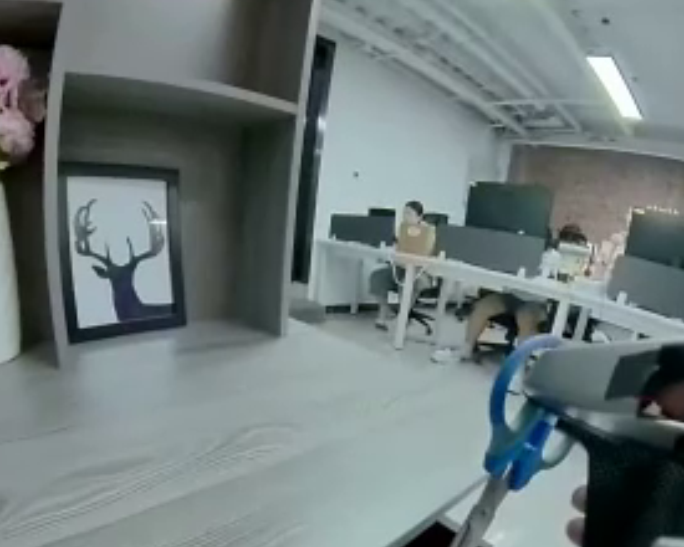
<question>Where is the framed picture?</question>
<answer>The framed picture is in an open compartment of the shelf unit, next to the vase of flowers.</answer>
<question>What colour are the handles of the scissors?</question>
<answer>Blue</answer>
<question>Does the camera see the point at x=553, y=167 from a shorter distance than the scissors @ x=518, y=441?</question>
<answer>No.</answer>
<question>Which object has the greater depth, the point at x=170, y=463 or the point at x=192, y=356?</question>
<answer>point at x=192, y=356</answer>
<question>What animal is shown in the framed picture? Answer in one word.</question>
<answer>Deer</answer>
